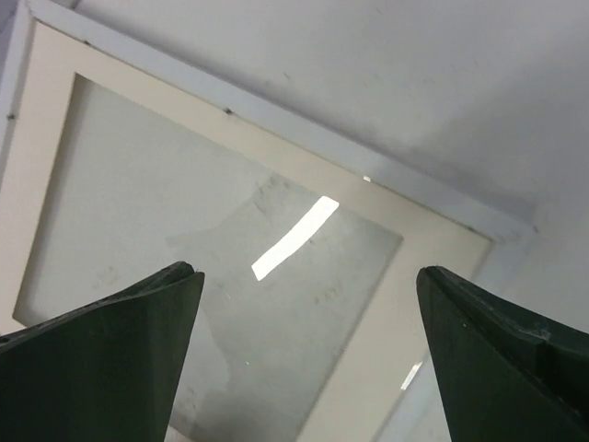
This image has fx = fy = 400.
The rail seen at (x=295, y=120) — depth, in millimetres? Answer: Maybe 301 millimetres.
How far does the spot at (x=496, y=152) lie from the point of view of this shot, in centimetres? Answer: Looks like 26.4 centimetres.
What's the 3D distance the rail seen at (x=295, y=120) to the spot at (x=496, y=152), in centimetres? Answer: They're about 14.4 centimetres apart.
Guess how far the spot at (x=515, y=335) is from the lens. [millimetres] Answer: Depth: 77 millimetres.
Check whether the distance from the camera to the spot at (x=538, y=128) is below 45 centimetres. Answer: Yep.
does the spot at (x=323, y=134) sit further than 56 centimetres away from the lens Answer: Nope.
